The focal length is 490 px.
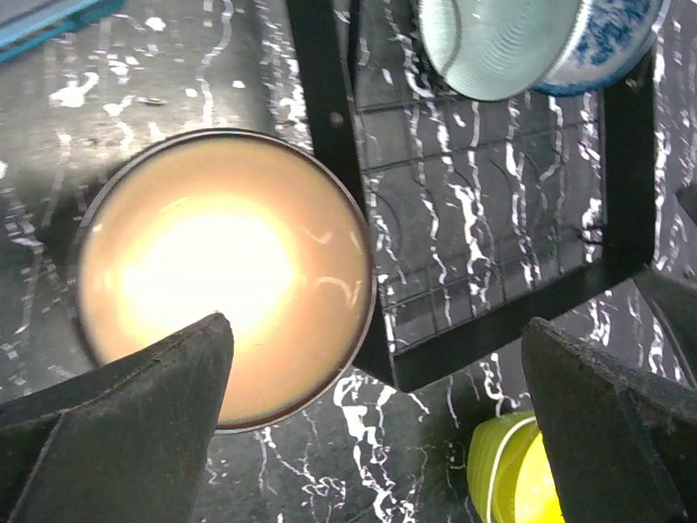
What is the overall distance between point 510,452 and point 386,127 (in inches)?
10.12

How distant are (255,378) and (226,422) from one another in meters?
0.023

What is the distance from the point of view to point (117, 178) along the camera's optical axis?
0.180 metres

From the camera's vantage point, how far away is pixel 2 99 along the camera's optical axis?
9.03 inches

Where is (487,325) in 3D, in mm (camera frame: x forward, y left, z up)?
(350, -102, -47)

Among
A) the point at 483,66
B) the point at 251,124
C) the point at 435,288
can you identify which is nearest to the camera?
the point at 251,124

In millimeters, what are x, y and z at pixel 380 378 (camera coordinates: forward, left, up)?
(274, -19, -66)

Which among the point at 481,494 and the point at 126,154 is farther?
the point at 481,494

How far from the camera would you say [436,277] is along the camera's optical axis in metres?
0.370

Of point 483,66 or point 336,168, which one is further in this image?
point 483,66

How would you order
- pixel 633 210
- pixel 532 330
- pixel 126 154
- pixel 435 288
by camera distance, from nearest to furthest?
pixel 532 330
pixel 126 154
pixel 435 288
pixel 633 210

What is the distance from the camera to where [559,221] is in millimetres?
434

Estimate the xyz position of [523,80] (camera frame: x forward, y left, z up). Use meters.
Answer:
(0.285, -0.105, 0.108)

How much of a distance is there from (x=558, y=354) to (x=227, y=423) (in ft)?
0.453

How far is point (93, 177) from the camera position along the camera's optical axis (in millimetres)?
251

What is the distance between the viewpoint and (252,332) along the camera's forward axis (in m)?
0.226

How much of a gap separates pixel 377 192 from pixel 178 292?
16.0 cm

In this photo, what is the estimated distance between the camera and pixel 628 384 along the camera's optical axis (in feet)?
0.287

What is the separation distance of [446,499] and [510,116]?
0.326 metres

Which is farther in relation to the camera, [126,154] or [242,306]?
[126,154]

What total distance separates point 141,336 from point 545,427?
158 mm

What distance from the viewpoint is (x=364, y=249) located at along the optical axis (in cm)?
22.9

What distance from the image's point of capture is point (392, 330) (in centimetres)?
35.5
